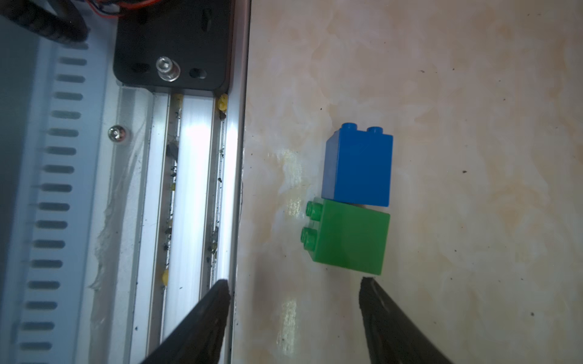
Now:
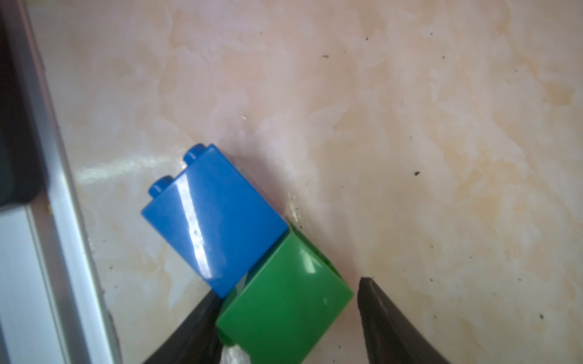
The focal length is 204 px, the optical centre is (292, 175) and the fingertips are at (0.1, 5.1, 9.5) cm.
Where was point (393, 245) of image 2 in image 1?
[433, 215]
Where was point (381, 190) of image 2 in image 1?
[436, 173]
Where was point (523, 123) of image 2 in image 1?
[552, 166]
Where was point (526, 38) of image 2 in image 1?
[570, 107]
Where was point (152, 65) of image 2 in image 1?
[312, 39]
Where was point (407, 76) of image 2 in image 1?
[474, 103]
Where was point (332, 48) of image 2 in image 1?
[428, 67]
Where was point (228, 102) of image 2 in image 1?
[352, 79]
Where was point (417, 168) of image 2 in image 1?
[465, 169]
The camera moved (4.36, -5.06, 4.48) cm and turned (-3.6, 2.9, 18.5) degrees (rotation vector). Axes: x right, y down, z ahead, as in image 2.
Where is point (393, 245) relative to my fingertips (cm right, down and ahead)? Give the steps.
Same point in image 1: (433, 215)
Lens distortion: small
Corrected for the turn = (433, 215) rotated by (3.6, -2.9, -18.5) degrees = (421, 158)
Parallax in y = 158 − 245 = -87 px
Pixels from centre = 158 − 175 = -17 px
Depth = (focal length × move down − pixels from centre × move ahead) ÷ parallax = (204 × (-5.06) − (-17) × 4.48) ÷ (-87) = (-1032.24 − (-76.16)) ÷ (-87) = -956.08 ÷ (-87) = 11.0 cm
Right of the camera ≈ 5.4 cm
Down from the camera ≈ 3.5 cm
Offset = (right, down, depth) − fingertips = (5.4, 3.5, 11.0) − (0.1, 5.1, 9.5) = (5.3, -1.6, 1.5) cm
Is that point where the fingertips would close? no
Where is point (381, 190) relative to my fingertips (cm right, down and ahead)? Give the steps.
Same point in image 1: (436, 173)
Lens distortion: small
Corrected for the turn = (436, 173) rotated by (3.6, -2.9, -18.5) degrees = (413, 118)
Parallax in y = 118 − 190 = -72 px
Pixels from centre = 118 − 175 = -57 px
Depth = (focal length × move down − pixels from centre × move ahead) ÷ parallax = (204 × (-5.06) − (-57) × 4.48) ÷ (-72) = (-1032.24 − (-255.36)) ÷ (-72) = -776.88 ÷ (-72) = 10.8 cm
Right of the camera = (x − centre x) × depth ÷ focal length = (381 − 292) × 10.8 ÷ 204 = 4.7 cm
Down from the camera = (y − centre y) × depth ÷ focal length = (190 − 175) × 10.8 ÷ 204 = 0.8 cm
Offset = (right, down, depth) − fingertips = (4.7, 0.8, 10.8) − (0.1, 5.1, 9.5) = (4.6, -4.3, 1.3) cm
Is that point where the fingertips would close? no
